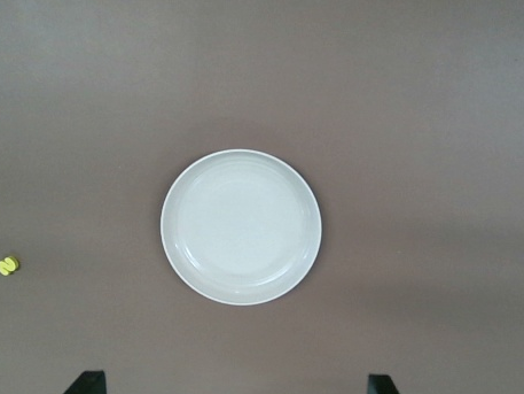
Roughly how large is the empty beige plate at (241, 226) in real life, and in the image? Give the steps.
Real size ≈ 20.0 cm
Opposite edges: (161, 227), (321, 227)
Size in the image = 321 − 161 = 160 px
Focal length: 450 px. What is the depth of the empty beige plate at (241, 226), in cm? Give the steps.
Distance = focal length × real size / size in the image = 450 × 20.0 / 160 = 56.2 cm
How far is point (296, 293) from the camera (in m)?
0.592
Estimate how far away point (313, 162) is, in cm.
55.0
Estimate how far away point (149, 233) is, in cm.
57.7
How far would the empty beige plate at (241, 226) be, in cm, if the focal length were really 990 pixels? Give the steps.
Distance = focal length × real size / size in the image = 990 × 20.0 / 160 = 123.8 cm
